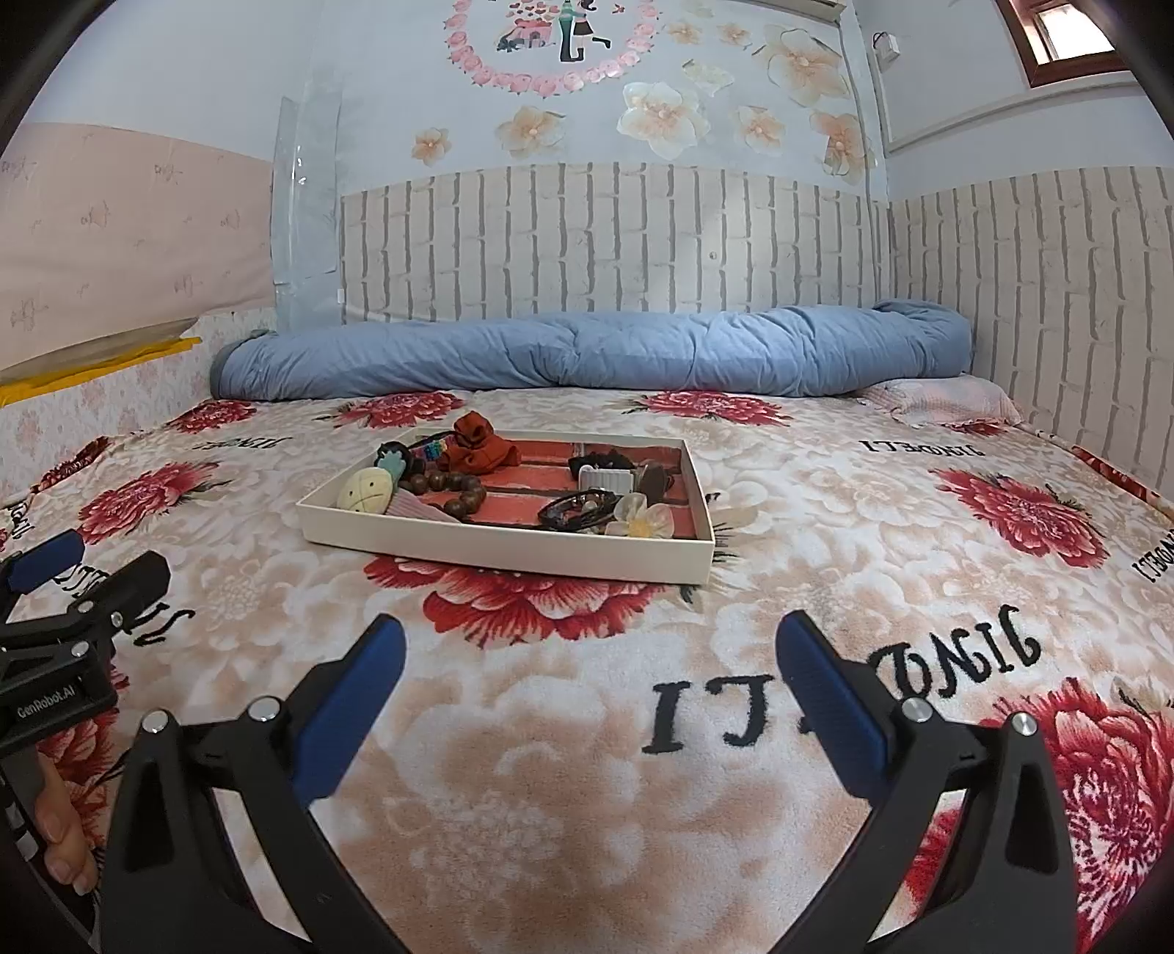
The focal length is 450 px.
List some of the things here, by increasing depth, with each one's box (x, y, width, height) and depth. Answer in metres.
1. white shallow tray: [296, 431, 419, 155]; 0.297 m
2. translucent flower hair clip: [605, 492, 69, 47]; 0.335 m
3. cream round plush toy: [337, 467, 58, 47]; 0.336 m
4. black hair tie: [538, 489, 83, 44]; 0.371 m
5. brown bead bracelet: [404, 470, 83, 50]; 0.393 m
6. orange fabric scrunchie: [437, 412, 83, 63]; 0.487 m
7. pink pillow: [853, 374, 170, 52]; 0.745 m
8. blue rolled quilt: [211, 300, 760, 101]; 0.861 m

